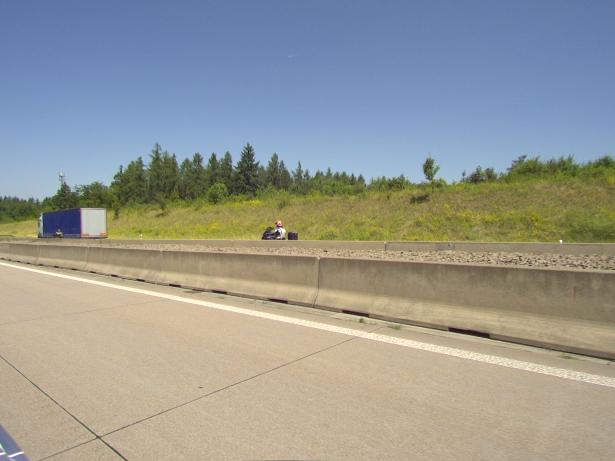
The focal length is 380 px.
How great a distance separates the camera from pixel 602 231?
2383 cm

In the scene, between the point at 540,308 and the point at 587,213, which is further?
the point at 587,213

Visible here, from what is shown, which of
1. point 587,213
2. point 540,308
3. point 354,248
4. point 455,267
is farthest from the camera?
point 587,213

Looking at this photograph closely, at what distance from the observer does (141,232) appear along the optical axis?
60857 mm

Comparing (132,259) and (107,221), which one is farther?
(107,221)

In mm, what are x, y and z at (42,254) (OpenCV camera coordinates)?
(-13322, 1174, 18632)

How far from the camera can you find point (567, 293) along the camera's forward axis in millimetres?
5114

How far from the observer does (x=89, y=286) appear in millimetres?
11361

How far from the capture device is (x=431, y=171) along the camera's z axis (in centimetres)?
3445

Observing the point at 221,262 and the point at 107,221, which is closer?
the point at 221,262

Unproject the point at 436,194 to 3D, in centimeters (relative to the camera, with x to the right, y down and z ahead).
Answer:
(1170, -325, 3565)

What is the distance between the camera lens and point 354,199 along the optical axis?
4123 cm

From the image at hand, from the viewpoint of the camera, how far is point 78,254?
15.9 meters

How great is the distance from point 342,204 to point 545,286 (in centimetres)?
3612

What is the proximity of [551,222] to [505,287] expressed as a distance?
24.7 m

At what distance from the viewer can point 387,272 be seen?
22.4 feet

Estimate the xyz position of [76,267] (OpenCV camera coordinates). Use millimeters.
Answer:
(-9799, 1515, 15843)

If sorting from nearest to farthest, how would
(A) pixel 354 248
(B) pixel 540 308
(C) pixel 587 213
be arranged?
(B) pixel 540 308
(A) pixel 354 248
(C) pixel 587 213

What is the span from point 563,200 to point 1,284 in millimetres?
32555

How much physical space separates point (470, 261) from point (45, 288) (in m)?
11.1

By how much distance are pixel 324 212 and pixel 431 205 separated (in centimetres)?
1151

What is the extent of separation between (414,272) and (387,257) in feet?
6.07

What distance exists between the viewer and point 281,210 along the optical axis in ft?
152
